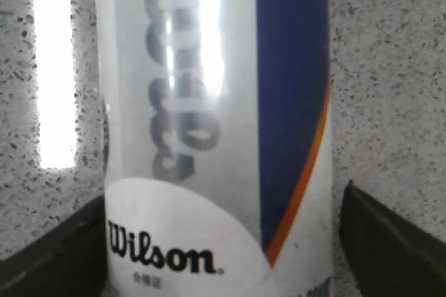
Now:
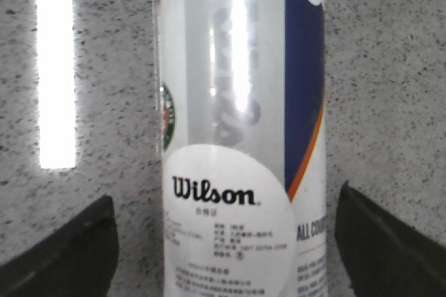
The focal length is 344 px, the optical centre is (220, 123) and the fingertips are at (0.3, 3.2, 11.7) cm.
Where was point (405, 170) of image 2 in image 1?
[437, 183]
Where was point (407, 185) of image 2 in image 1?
[439, 202]
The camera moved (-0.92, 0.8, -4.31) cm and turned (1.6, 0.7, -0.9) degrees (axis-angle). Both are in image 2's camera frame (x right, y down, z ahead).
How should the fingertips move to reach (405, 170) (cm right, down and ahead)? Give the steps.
Same point in image 1: (437, 183)
Lens distortion: small
With the camera's turn undone = (437, 183) rotated by (-1.6, -0.7, 0.9) degrees = (431, 196)
Disparity in x = 431 - 405 = 26 px
Pixels from centre = 431 - 220 = 211 px
Depth = (focal length * move right - pixels from centre * move ahead) / disparity = (344 * (-0.92) - 211 * (-4.31)) / 26 = (-316.48 - (-909.41)) / 26 = 592.93 / 26 = 22.8 cm
Right of the camera: about 12.1 cm
Down from the camera: about 3.1 cm
Offset = (right, down, depth) - fingertips = (12.1, 3.1, 22.8) - (0.3, 3.2, 11.7) = (11.8, -0.1, 11.1) cm
Between the fingers? no
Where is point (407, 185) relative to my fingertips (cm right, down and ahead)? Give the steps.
Same point in image 1: (439, 202)
Lens distortion: small
With the camera's turn undone = (439, 202) rotated by (-1.6, -0.7, 0.9) degrees = (433, 215)
Disparity in y = 215 - 185 = 30 px
Pixels from centre = 215 - 123 = 92 px
Depth = (focal length * move down - pixels from centre * move ahead) / disparity = (344 * 0.8 - 92 * (-4.31)) / 30 = (275.2 - (-396.52)) / 30 = 671.72 / 30 = 22.4 cm
Right of the camera = (x - centre x) * depth / focal length = (407 - 220) * 22.4 / 344 = 12.2 cm
Down from the camera = (y - centre y) * depth / focal length = (185 - 123) * 22.4 / 344 = 4.0 cm
Offset = (right, down, depth) - fingertips = (12.2, 4.0, 22.4) - (0.3, 3.2, 11.7) = (11.9, 0.8, 10.7) cm
Between the fingers? no
